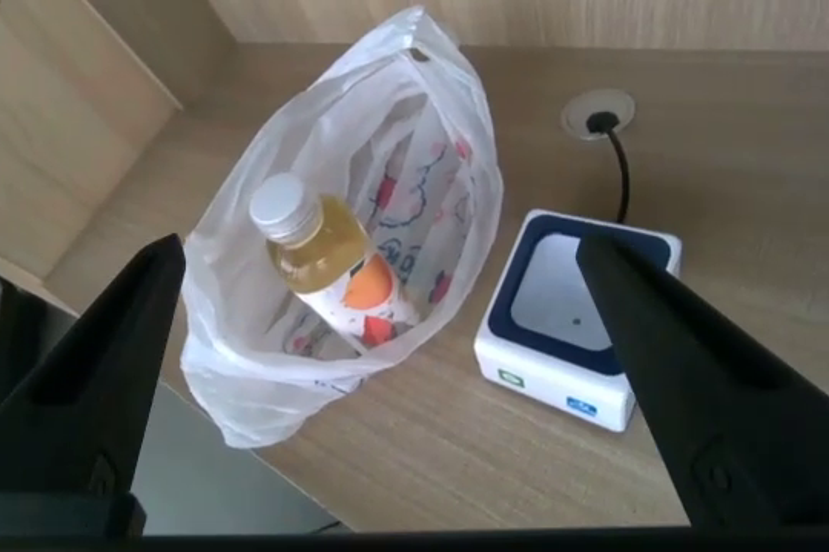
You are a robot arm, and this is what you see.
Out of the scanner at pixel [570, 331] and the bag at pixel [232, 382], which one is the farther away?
bag
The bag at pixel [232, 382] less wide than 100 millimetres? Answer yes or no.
No
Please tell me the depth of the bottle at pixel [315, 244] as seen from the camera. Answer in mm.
293
